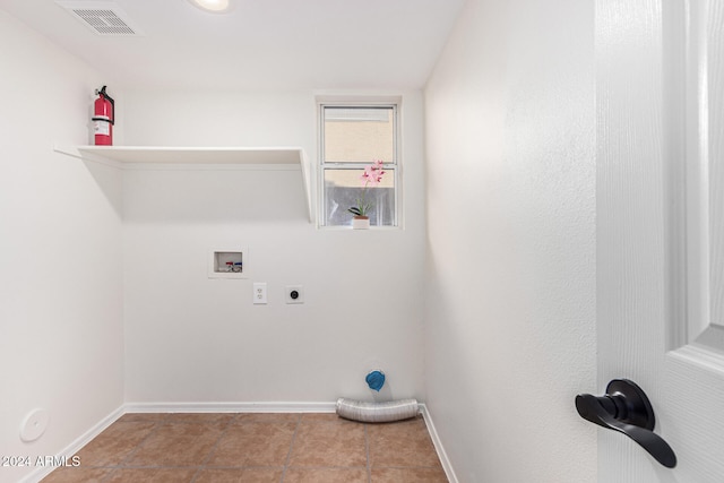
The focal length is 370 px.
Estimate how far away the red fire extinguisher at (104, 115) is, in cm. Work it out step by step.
Endpoints: (103, 85), (103, 146)
True size ≈ 34.3 cm
Size in the image = 146 - 85 = 61 px
Depth = focal length × true size / size in the image = 370 × 34.3 / 61 = 208.0 cm
